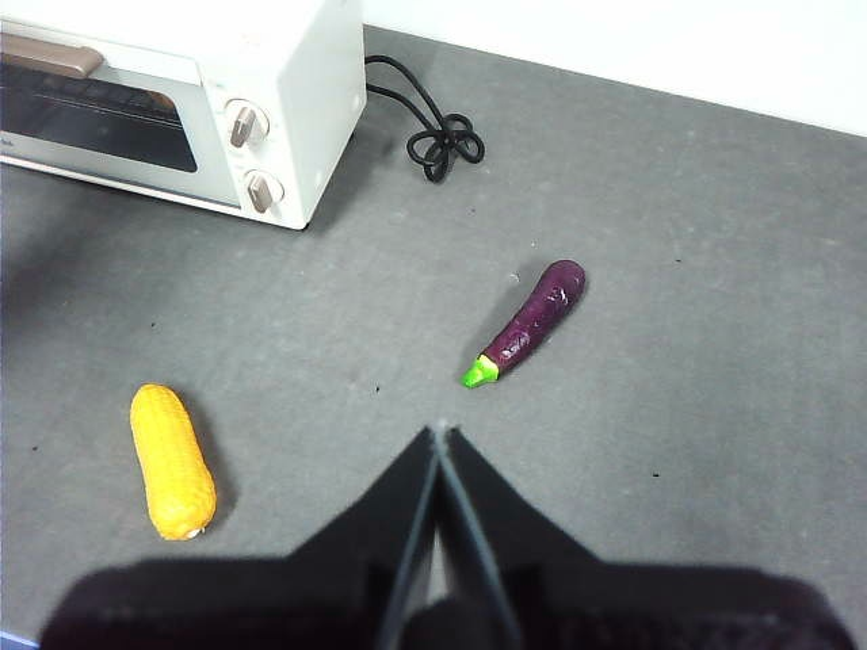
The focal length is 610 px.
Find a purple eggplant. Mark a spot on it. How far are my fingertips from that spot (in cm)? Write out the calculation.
Where the fingertips would meet: at (444, 440), depth: about 13.4 cm
Purple eggplant: at (533, 321), depth: about 54.8 cm
Ahead = object depth - fingertip depth = 54.8 - 13.4 = 41.4 cm
Right of the fingertips: about 7.9 cm
Down from the fingertips: about -2.7 cm
Straight-line distance = sqrt(ahead^2 + right^2 + down^2) = sqrt(41.4^2 + 7.9^2 + (-2.7)^2) = 42.2 cm
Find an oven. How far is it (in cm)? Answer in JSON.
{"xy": [203, 54], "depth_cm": 45.6}
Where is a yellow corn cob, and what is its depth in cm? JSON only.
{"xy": [171, 461], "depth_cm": 45.4}
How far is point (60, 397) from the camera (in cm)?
51.5
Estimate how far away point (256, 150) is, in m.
0.518
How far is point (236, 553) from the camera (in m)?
0.457
